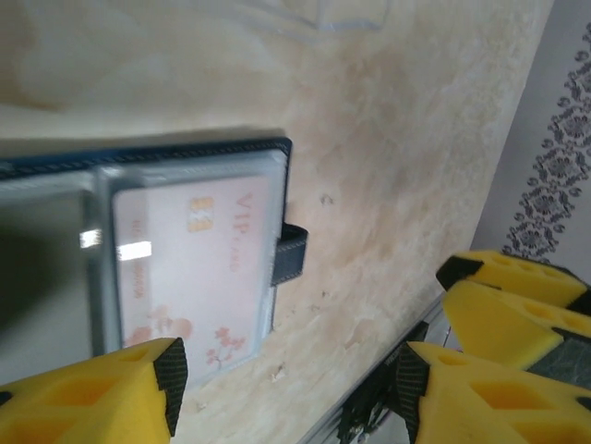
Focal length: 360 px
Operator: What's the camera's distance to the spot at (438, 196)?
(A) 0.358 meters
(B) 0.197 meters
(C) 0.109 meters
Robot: A
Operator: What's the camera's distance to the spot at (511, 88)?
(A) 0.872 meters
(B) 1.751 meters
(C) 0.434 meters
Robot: C
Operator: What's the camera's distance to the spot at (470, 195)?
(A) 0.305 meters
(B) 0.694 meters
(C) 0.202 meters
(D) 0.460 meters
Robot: D
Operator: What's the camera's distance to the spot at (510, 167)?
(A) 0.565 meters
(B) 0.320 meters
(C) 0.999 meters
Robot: A
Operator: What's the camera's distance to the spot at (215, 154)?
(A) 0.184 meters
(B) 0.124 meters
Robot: B
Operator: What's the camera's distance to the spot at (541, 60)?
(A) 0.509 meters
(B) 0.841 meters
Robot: A
